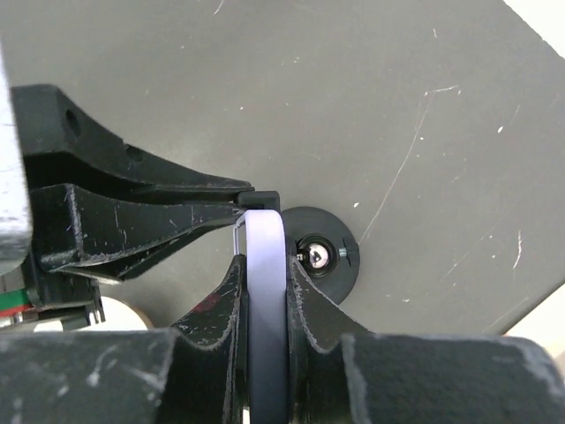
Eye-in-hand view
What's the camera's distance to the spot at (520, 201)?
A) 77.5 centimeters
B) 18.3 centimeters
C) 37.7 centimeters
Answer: C) 37.7 centimeters
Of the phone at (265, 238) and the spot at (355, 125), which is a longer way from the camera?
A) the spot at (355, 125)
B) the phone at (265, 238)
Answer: A) the spot at (355, 125)
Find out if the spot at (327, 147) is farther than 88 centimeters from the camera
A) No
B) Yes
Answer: A) No
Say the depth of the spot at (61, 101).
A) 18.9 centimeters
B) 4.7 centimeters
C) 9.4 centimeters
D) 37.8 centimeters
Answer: C) 9.4 centimeters
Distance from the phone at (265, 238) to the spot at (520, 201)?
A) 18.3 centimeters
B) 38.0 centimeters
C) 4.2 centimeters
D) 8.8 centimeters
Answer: B) 38.0 centimeters
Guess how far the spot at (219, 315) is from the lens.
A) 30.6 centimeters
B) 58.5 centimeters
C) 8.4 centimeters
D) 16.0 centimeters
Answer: C) 8.4 centimeters
